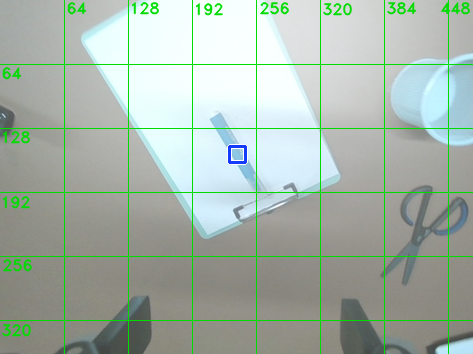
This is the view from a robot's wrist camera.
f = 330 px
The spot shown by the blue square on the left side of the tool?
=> yes
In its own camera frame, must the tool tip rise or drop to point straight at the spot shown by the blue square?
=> up
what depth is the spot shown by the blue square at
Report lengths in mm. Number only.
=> 427
